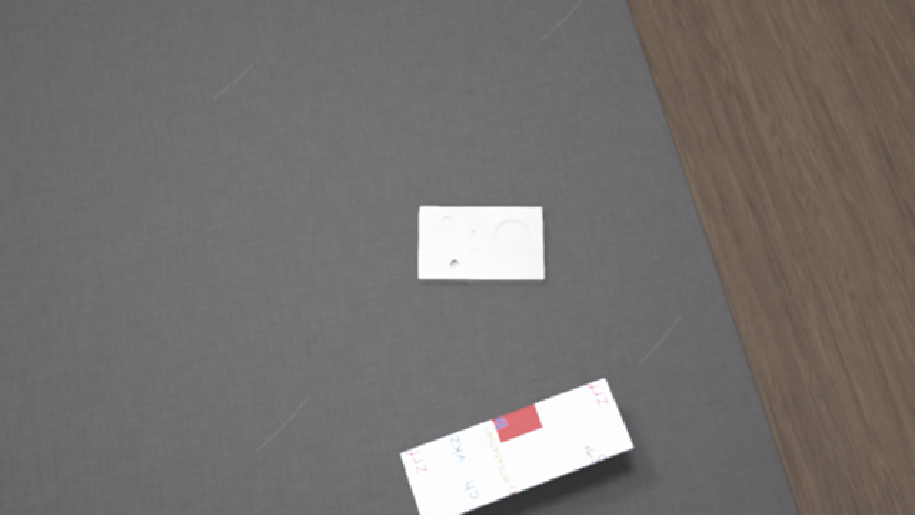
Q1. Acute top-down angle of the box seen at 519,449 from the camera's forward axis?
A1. ~69 degrees

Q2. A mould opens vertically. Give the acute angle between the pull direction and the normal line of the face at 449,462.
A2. ~0 degrees

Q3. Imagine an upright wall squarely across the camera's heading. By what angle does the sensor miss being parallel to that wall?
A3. ~73 degrees

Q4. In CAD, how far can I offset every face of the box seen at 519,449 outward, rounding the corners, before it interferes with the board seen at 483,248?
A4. ~9.6 centimetres

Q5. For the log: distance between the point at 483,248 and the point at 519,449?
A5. ~17.8 centimetres

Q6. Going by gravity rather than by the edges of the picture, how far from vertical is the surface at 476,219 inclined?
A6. ~90 degrees

